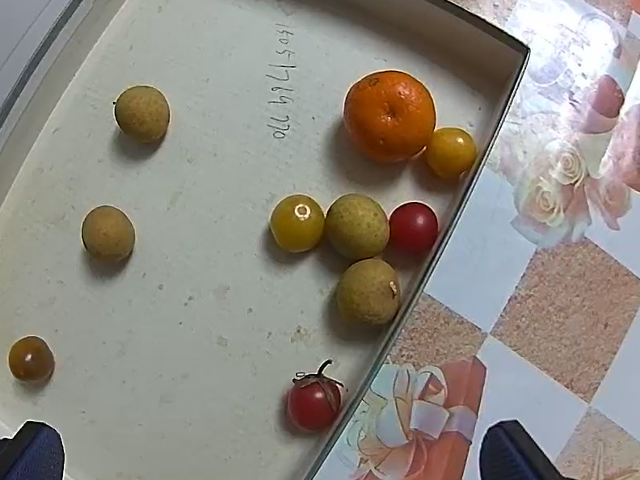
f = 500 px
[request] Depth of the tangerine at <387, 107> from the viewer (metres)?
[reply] 0.185m
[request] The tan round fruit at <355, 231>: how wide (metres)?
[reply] 0.026m
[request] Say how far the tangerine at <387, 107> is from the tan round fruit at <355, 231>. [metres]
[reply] 0.052m
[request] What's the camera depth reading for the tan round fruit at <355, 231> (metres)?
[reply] 0.195m
